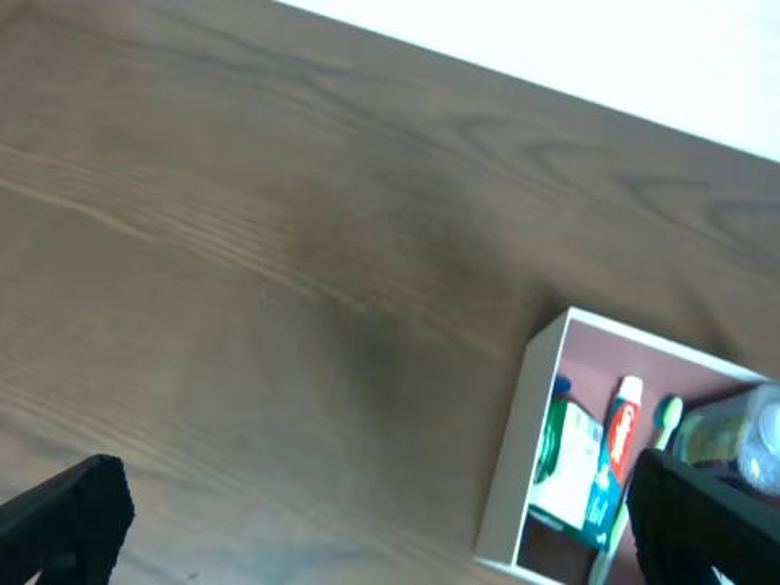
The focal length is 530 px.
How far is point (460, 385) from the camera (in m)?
0.46
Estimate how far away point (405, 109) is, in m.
0.58
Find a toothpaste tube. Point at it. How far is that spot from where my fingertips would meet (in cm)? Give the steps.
Where the fingertips would meet: at (360, 480), depth: about 9.5 cm
Toothpaste tube: at (619, 429), depth: about 43.8 cm
Ahead = object depth - fingertip depth = 43.8 - 9.5 = 34.3 cm
Right of the fingertips: about 21.3 cm
Down from the fingertips: about 8.0 cm
Total distance = sqrt(ahead^2 + right^2 + down^2) = sqrt(34.3^2 + 21.3^2 + 8.0^2) = 41.2 cm
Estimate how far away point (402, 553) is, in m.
0.41
